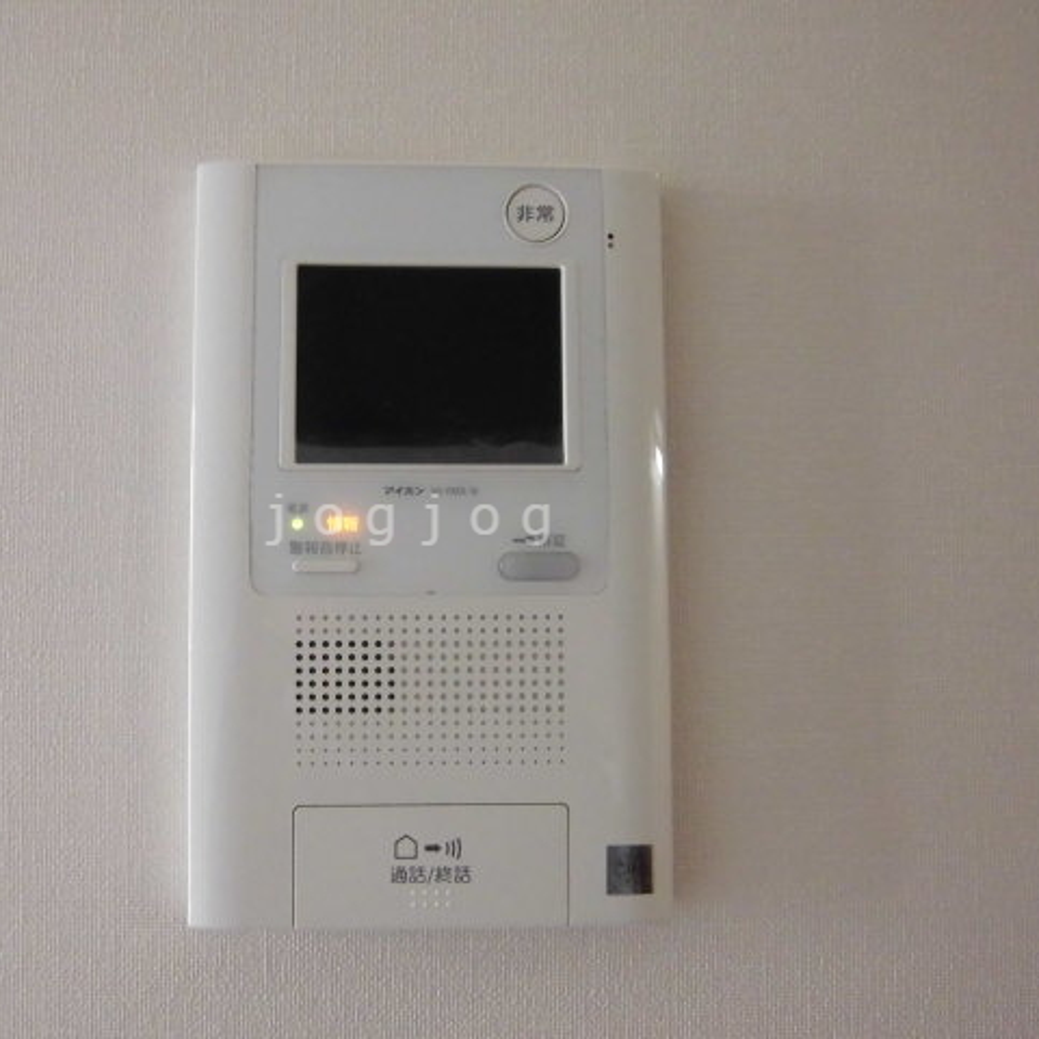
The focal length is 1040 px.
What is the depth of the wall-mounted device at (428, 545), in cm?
31.0
